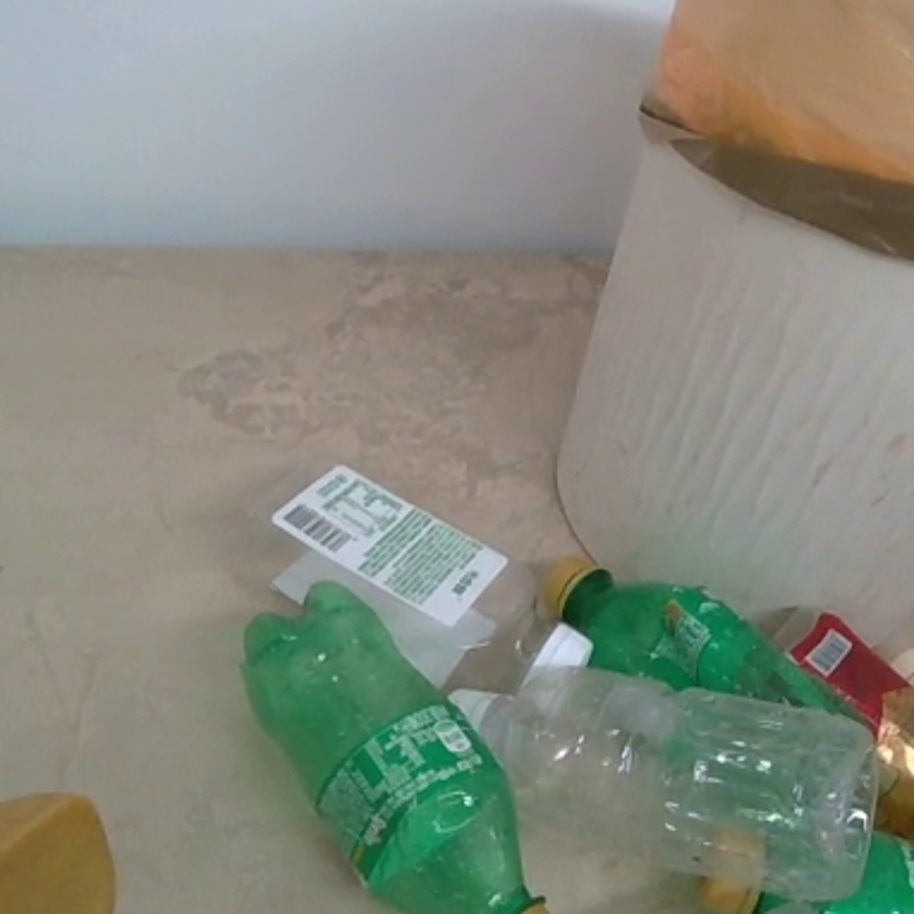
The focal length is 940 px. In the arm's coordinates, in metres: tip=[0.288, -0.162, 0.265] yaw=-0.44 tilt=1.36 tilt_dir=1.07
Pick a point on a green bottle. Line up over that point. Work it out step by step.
Green bottle: pixel (386, 781)
Spot straight below the gripper: below the image
Gap right in the image ≈ -0.004 m
Gap up in the image ≈ 0.125 m
Image right, in the arm's axes = (cos(yaw), sin(yaw)) = (cos(-0.44), sin(-0.44)) = (0.905, -0.426)
Image up, in the arm's axes = (-sin(yaw), cos(yaw)) = (0.426, 0.905)
Move = gap right × image right + gap up × image up = -0.004 × (0.905, -0.426) + 0.125 × (0.426, 0.905) = (0.050, 0.115) m
Goal = tip + move = (0.288, -0.162) + (0.050, 0.115) = (0.338, -0.047) m
Length of the move = √(0.050² + 0.115²) = 0.125 m
Lined up to begin with (within 0.02 m)? 0.125 ≥ 0.02, so no
